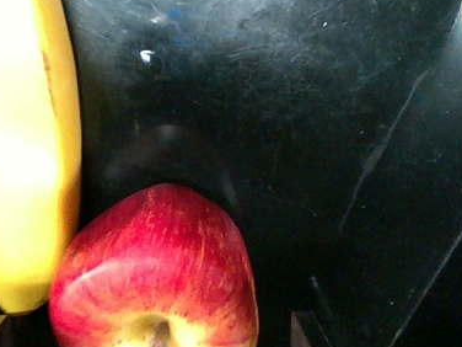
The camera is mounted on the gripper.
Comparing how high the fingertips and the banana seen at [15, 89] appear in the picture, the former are lower.
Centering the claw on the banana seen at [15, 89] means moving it 4.1 cm left and 8.0 cm up.
